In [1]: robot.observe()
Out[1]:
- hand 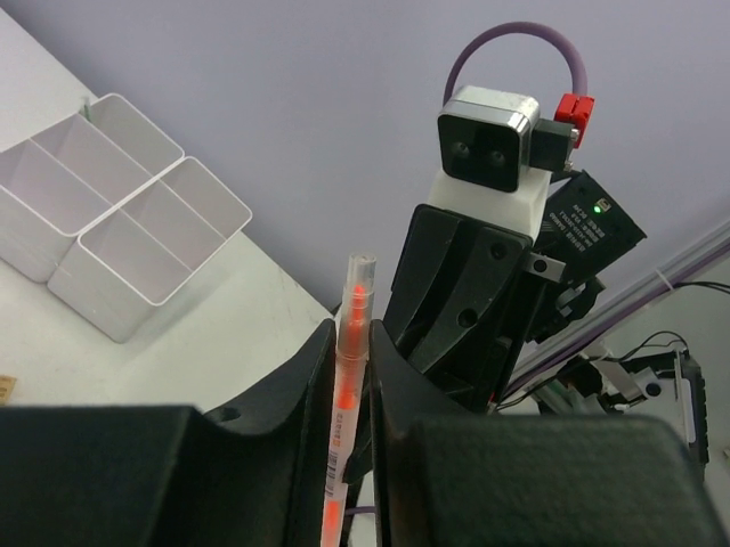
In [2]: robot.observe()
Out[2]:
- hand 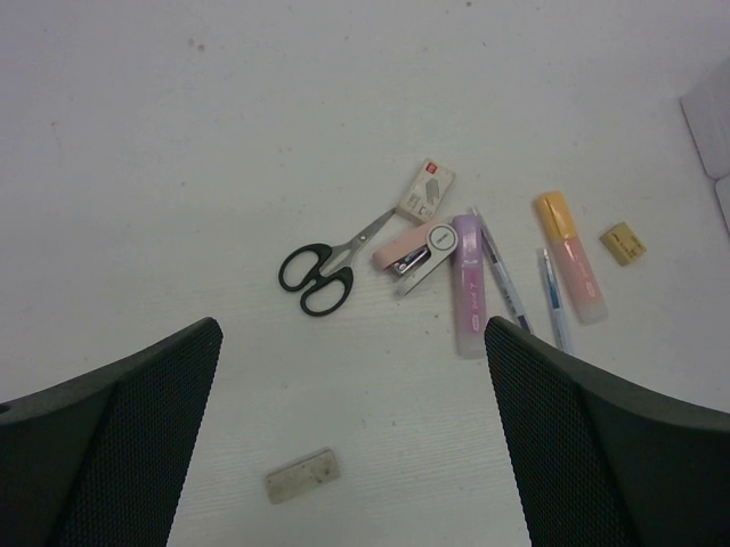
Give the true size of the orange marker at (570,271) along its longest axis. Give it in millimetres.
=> ~119 millimetres
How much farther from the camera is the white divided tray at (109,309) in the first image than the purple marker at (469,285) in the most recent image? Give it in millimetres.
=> 56 millimetres
